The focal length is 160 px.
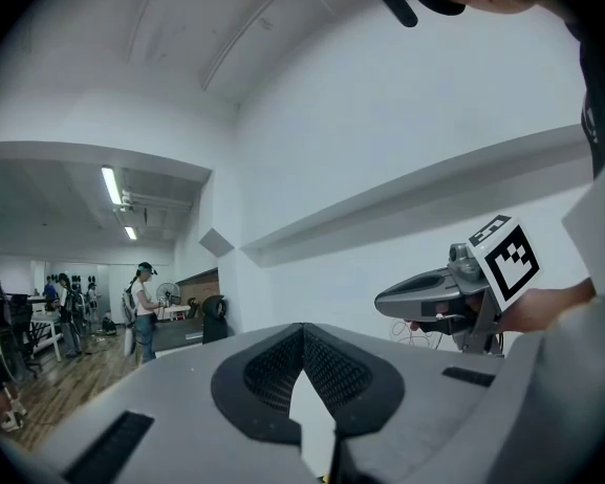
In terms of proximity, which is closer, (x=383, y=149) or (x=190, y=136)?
(x=383, y=149)

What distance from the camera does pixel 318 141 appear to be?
0.641 meters

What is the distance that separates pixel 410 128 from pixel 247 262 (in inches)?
44.11

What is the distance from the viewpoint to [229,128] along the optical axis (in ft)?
4.337

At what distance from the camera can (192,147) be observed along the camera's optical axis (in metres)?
1.014

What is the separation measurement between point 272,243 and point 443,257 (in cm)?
92.0

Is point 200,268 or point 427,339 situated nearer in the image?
point 427,339

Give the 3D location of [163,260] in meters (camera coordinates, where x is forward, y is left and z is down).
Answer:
(4.643, 5.083, 0.626)

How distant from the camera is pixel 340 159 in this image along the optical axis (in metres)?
0.560

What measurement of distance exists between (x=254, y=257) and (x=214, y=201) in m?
0.483

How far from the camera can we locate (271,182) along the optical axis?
2.795ft

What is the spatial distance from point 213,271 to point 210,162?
4.431 feet

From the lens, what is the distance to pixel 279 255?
39.31 inches

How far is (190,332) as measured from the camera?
1363 millimetres

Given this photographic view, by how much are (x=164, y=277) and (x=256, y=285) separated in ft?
19.303

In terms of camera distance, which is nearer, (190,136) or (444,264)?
(444,264)

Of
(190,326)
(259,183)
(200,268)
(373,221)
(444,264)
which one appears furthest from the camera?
(200,268)

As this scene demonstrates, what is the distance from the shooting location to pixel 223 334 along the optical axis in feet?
2.846

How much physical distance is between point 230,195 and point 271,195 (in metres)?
0.455

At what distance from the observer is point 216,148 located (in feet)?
3.872

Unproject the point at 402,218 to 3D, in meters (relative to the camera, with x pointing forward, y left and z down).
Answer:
(0.540, -0.377, -0.092)

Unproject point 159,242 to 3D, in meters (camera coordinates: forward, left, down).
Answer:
(4.654, 5.233, -0.027)

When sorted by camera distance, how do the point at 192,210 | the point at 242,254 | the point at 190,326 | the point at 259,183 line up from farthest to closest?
the point at 192,210
the point at 190,326
the point at 242,254
the point at 259,183
